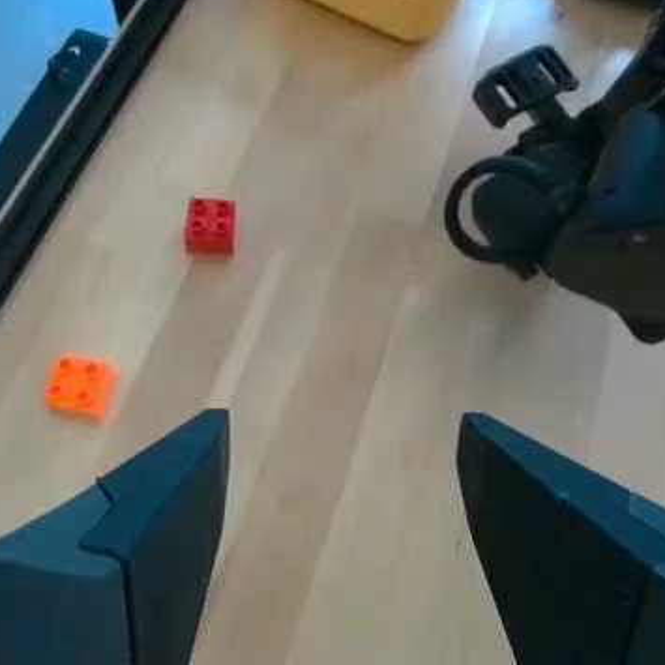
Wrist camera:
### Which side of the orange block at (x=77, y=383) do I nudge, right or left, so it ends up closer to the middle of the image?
left

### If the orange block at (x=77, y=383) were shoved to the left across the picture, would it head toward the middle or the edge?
the edge

